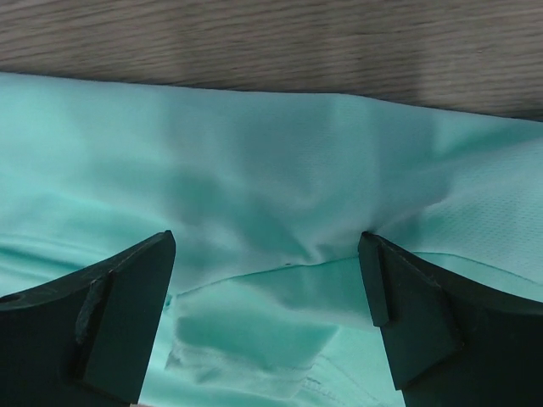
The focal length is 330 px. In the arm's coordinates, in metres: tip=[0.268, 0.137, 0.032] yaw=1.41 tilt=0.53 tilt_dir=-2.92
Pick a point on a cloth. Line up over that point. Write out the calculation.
Cloth: at (266, 184)
Going straight down, the gripper lands at: (270, 235)
Error right in the picture: about -0.002 m
Error up in the picture: about 0.025 m
Picture right, in the arm's axes = (cos(yaw), sin(yaw)) = (cos(1.41), sin(1.41)) = (0.160, 0.987)
Picture up, in the arm's axes = (-sin(yaw), cos(yaw)) = (-0.987, 0.160)
Move = error right * picture right + error up * picture up = -0.002 * (0.160, 0.987) + 0.025 * (-0.987, 0.160) = (-0.025, 0.002) m
Goal = tip + move = (0.268, 0.137) + (-0.025, 0.002) = (0.243, 0.139) m
Length of the move = sqrt((-0.025)^2 + 0.002^2) = 0.025 m
Lined up to begin with (within 0.02 m)? 0.025 >= 0.02, so no
